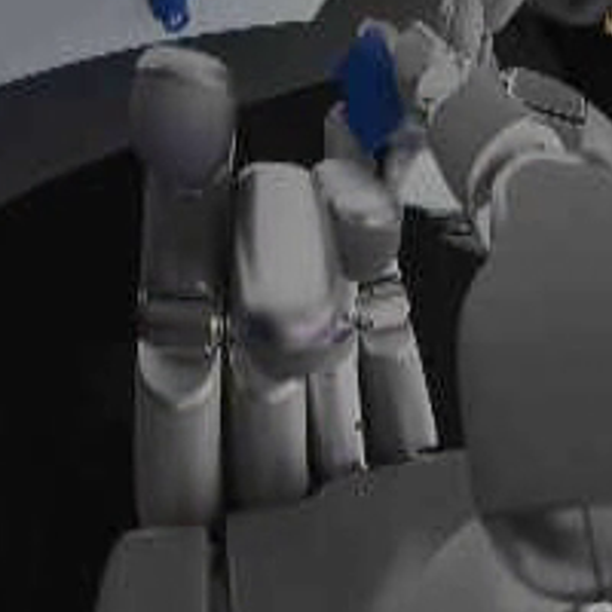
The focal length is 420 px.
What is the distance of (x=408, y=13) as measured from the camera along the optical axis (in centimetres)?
45.4

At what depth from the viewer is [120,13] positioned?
0.205m

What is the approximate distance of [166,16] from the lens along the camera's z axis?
20.6cm

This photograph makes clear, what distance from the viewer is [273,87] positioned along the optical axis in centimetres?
43.0

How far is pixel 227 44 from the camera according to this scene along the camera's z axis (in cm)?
30.5

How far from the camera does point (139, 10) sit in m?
0.212

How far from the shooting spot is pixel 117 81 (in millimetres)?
262

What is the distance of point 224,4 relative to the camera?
253 millimetres
